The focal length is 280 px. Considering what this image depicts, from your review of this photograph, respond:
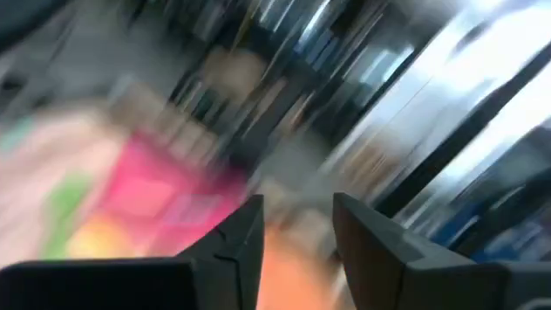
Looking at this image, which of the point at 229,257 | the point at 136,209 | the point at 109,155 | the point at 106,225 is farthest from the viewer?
the point at 109,155

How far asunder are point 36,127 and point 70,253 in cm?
28.8

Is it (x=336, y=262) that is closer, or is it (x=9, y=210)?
(x=9, y=210)

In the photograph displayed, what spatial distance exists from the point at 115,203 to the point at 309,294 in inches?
18.04

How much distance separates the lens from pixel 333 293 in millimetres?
635

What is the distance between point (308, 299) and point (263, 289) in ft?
0.422

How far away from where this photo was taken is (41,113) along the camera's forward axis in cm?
55.0

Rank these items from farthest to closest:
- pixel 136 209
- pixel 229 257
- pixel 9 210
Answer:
pixel 136 209 → pixel 9 210 → pixel 229 257

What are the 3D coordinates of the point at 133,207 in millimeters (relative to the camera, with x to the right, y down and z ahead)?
(-264, 98, 524)

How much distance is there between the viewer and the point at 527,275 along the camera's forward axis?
0.117 feet

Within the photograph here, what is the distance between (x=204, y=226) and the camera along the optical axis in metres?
0.608

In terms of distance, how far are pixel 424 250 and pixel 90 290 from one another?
0.210ft

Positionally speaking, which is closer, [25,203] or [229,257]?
[229,257]

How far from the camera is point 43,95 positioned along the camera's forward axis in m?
0.561

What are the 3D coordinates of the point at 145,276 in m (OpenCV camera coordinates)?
(-0.016, 0.015, 0.035)

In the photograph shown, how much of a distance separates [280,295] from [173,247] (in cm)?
24.1

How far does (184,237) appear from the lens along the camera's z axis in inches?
21.41

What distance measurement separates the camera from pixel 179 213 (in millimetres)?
590

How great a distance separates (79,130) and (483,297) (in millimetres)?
718

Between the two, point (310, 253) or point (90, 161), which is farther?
point (310, 253)

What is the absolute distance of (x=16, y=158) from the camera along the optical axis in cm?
44.6

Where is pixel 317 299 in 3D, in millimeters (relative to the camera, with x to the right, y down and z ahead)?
(98, 333, 647)

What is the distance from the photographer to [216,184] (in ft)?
2.383
